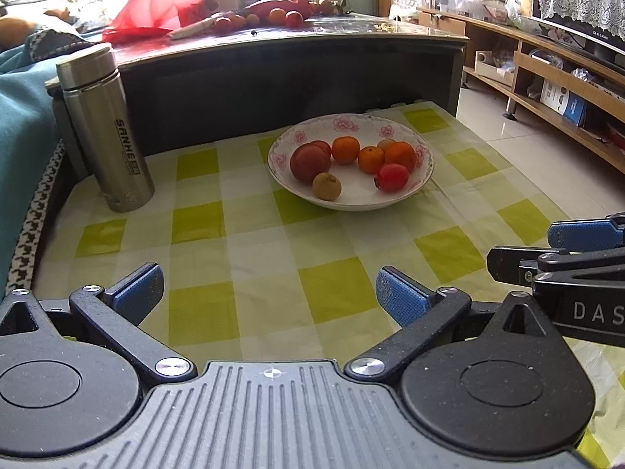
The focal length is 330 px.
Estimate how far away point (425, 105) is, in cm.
47.9
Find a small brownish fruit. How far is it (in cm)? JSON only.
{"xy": [327, 186], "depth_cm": 32.3}
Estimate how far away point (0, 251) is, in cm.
22.7
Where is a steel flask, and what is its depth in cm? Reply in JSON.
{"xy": [107, 128], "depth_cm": 30.5}
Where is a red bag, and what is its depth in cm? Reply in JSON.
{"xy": [154, 7], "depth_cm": 59.0}
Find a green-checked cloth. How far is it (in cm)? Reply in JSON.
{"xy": [255, 248], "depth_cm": 30.3}
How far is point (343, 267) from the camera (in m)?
0.276
